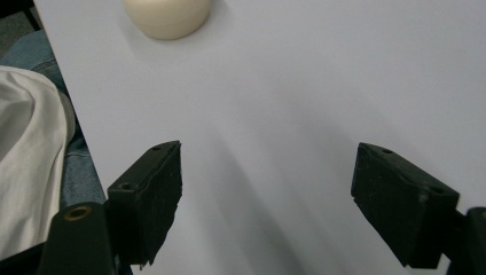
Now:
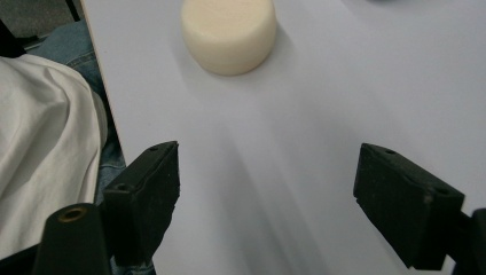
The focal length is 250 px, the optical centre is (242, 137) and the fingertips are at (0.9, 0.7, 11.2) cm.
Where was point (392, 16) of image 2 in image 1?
out of view
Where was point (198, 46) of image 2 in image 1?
[137, 9]
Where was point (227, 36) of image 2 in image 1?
out of view
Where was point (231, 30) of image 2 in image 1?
out of view
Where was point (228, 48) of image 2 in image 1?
[163, 7]
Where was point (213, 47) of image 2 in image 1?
[151, 8]
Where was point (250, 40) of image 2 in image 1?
out of view
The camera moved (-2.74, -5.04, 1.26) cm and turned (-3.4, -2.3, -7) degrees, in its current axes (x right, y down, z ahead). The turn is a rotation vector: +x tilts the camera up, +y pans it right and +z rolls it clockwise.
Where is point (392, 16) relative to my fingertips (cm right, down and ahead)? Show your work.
Match in image 1: out of view, so can't triangulate
Estimated depth ≈ 18.4 cm
Right of the camera ≈ 11.2 cm
Down from the camera ≈ -9.0 cm
From the fingertips = (right, down, depth) - fingertips = (11.2, -9.0, 18.4) - (0.9, 0.7, 11.2) = (10.3, -9.7, 7.2) cm
Between the fingers? no
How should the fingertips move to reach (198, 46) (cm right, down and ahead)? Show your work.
Match in image 1: (137, 9)
Lens distortion: small
Corrected for the turn = (137, 9) rotated by (3.4, 2.3, 7) degrees = (163, -20)
Shift in y = -20 - 46 = -66 px
Pixels from centre = -20 - 137 = -157 px
Depth = (focal length × move down - pixels from centre × move ahead) / shift = (250 × (-5.04) - (-157) × 1.26) / (-66) = (-1260 - (-197.82)) / (-66) = -1062.18 / (-66) = 16.1 cm
Right of the camera = (x - centre x) × depth / focal length = (198 - 242) × 16.1 / 250 = -2.8 cm
Down from the camera = (y - centre y) × depth / focal length = (46 - 137) × 16.1 / 250 = -5.9 cm
From the fingertips = (right, down, depth) - fingertips = (-2.8, -5.9, 16.1) - (0.9, 0.7, 11.2) = (-3.7, -6.6, 4.9) cm
Between the fingers? no
